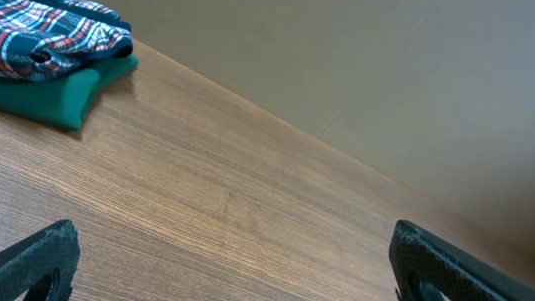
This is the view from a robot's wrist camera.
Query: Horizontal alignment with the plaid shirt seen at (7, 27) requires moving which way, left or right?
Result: Left.
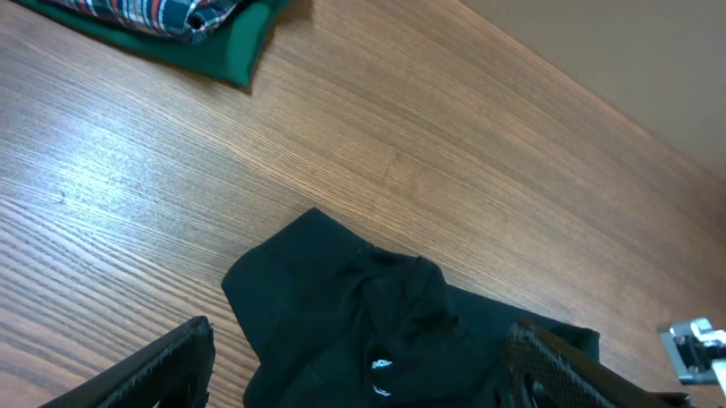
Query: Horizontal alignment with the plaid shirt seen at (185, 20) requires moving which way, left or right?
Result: Left.
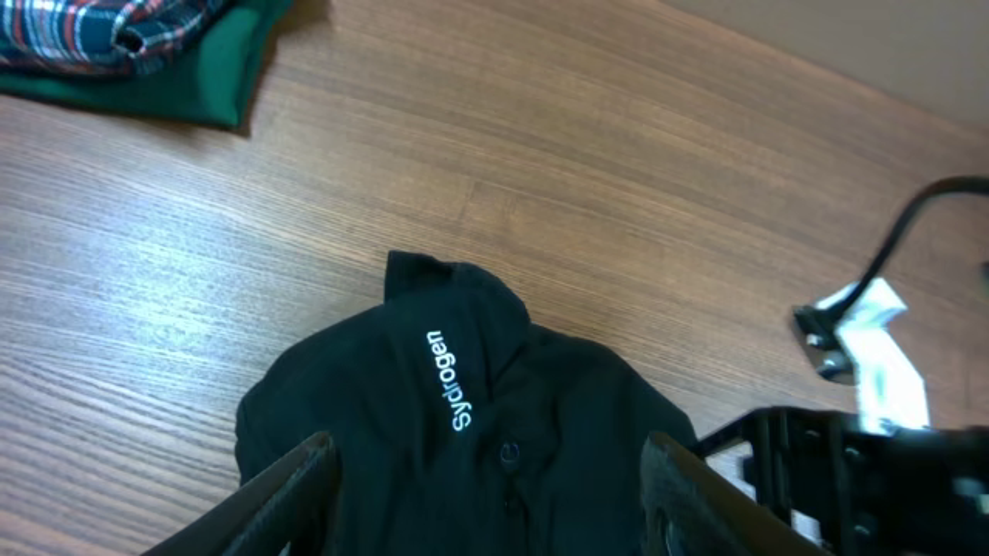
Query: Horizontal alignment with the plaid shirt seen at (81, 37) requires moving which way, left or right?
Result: Left.
